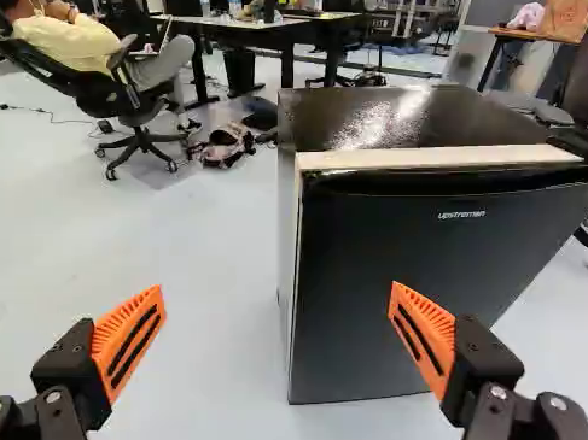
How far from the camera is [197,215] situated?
5.124 ft

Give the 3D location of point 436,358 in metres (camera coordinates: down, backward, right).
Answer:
(0.062, -0.129, 0.063)

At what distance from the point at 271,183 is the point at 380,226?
1.444 m

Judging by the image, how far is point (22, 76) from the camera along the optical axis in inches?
157.09

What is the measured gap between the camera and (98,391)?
109 millimetres

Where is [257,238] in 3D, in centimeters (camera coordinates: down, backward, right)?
(9.5, -143.1, -18.2)

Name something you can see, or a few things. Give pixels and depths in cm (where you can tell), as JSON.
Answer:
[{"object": "pale floor", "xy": [122, 289], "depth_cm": 115.7}, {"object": "black fridge", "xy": [399, 277]}, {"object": "desk", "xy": [213, 24], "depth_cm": 163.7}]

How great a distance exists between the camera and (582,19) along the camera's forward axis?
2.079 metres

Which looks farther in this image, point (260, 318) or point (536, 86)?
point (536, 86)

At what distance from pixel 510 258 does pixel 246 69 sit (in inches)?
135.24

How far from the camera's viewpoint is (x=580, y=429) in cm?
9.3

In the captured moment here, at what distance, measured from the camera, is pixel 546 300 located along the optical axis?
1205 mm

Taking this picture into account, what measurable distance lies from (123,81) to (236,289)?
44.29 inches

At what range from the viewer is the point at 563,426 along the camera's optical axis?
0.308 feet

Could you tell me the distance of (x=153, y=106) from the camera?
1.618 m

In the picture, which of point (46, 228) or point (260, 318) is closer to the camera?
point (260, 318)

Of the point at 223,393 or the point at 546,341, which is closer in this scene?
the point at 223,393

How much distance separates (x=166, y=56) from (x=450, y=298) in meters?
1.622
